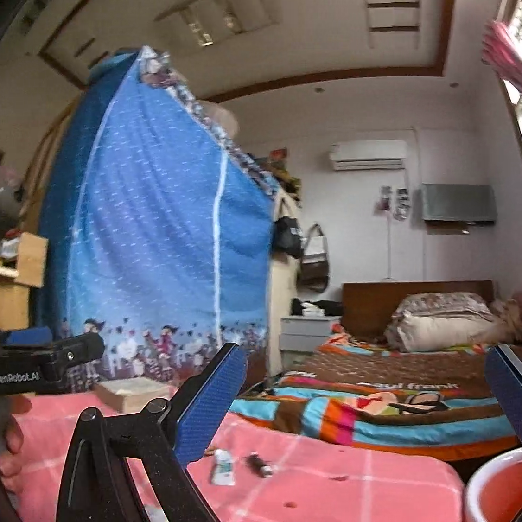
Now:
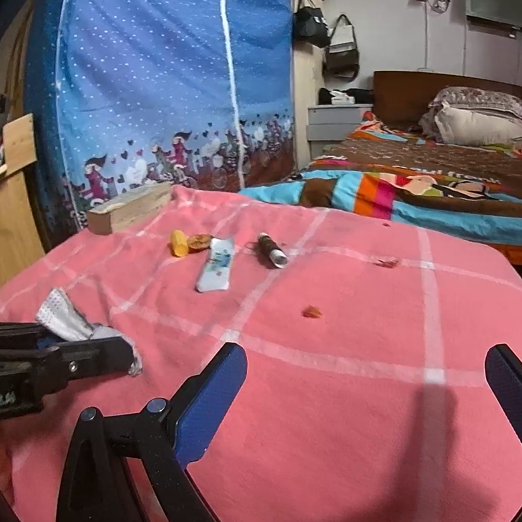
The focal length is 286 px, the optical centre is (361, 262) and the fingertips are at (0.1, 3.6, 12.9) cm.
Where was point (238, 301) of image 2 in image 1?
[243, 494]
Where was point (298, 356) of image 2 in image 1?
out of view
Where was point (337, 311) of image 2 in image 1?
[306, 505]
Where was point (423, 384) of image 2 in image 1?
out of view
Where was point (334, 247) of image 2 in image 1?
[304, 467]
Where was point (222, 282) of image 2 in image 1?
[229, 481]
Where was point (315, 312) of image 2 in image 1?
[293, 504]
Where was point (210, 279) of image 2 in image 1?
[221, 478]
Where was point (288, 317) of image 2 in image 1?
[276, 506]
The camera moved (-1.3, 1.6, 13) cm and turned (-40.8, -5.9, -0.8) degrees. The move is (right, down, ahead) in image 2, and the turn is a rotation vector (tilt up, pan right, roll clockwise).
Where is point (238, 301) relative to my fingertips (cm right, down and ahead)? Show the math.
In image 1: (243, 494)
Lens distortion: too large to triangulate
Estimated depth: about 16.4 cm
Right of the camera: about -7.6 cm
Down from the camera: about 2.4 cm
From the fingertips = (right, down, depth) - fingertips = (-7.6, 2.4, 16.4) - (0.1, 3.6, 12.9) = (-7.7, -1.2, 3.5) cm
Is that point where the fingertips would close? no
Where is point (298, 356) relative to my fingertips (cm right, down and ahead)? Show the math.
In image 1: out of view, so can't triangulate
Estimated depth: about 13.4 cm
Right of the camera: about -3.1 cm
Down from the camera: about 4.6 cm
From the fingertips = (right, down, depth) - fingertips = (-3.1, 4.6, 13.4) - (0.1, 3.6, 12.9) = (-3.2, 1.0, 0.5) cm
Is that point where the fingertips would close? maybe
